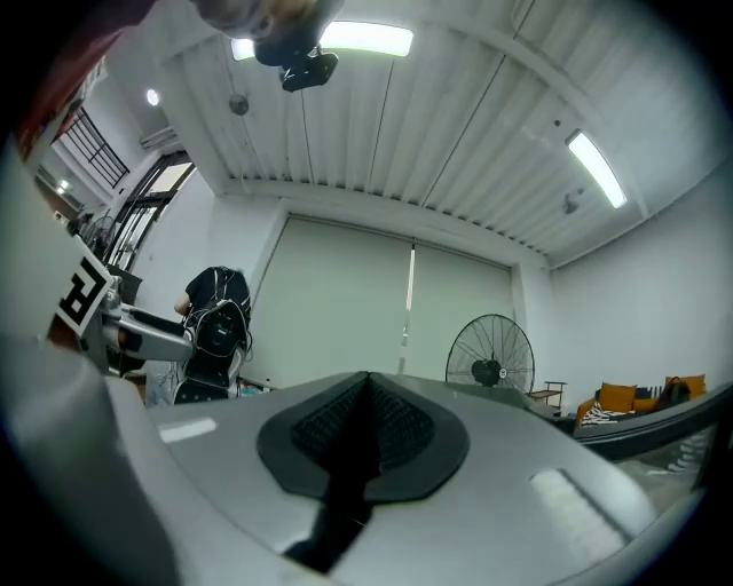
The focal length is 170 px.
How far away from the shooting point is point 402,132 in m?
1.24

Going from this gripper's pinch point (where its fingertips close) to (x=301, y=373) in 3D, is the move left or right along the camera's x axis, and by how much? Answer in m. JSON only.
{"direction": "left", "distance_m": 0.687}

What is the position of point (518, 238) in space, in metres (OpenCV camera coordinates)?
(2.262, -0.744, 2.096)

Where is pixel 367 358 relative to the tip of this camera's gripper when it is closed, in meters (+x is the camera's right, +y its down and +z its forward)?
(-0.014, 0.698, 1.638)

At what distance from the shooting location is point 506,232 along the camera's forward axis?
207.6 centimetres

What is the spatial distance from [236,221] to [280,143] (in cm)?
108.7

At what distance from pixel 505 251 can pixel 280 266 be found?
3.05 meters

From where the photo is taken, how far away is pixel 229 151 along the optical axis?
4.803ft

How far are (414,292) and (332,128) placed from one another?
1.94m

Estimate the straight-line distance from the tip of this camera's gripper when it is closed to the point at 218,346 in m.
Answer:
1.00

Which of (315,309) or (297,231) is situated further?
(297,231)

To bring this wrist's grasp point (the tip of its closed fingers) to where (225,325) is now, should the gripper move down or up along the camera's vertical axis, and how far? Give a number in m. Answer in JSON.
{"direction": "down", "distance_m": 0.146}

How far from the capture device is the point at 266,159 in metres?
1.63

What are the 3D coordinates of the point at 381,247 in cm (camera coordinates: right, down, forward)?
(16.3, -50.4, 215.0)

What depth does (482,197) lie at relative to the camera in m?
1.69

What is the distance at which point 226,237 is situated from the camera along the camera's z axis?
1.73 metres

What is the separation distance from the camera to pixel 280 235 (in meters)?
2.03

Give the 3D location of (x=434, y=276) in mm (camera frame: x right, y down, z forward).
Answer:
(831, -142, 2114)

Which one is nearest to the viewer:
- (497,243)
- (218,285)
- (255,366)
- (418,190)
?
(218,285)

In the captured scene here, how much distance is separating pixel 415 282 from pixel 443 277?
1.360 ft

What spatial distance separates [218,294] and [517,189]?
2.78 meters

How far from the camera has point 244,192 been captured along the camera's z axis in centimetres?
190.0

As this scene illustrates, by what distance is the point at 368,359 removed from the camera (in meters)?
1.74

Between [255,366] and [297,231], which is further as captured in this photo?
[297,231]

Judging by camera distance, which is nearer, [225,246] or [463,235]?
[225,246]

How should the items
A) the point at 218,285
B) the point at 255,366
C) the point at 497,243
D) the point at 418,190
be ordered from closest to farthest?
the point at 218,285
the point at 255,366
the point at 418,190
the point at 497,243

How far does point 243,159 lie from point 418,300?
283.2 cm
